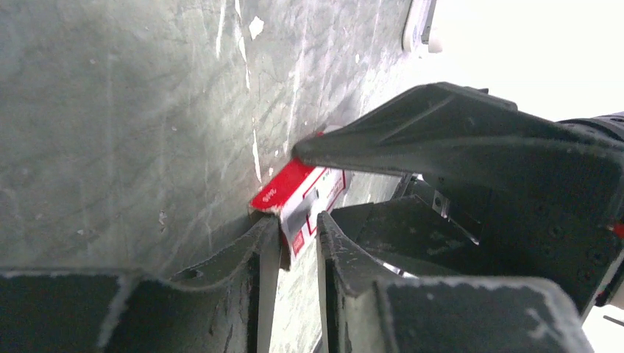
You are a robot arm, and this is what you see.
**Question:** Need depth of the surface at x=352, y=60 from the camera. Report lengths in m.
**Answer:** 0.21m

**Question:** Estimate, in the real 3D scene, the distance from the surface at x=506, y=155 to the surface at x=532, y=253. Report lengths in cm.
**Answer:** 5cm

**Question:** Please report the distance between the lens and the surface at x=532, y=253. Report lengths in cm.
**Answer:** 14cm

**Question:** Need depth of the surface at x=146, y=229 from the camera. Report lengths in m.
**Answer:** 0.09m

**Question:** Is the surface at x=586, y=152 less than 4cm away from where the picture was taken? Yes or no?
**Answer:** no

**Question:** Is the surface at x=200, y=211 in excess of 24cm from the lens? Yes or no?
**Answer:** no

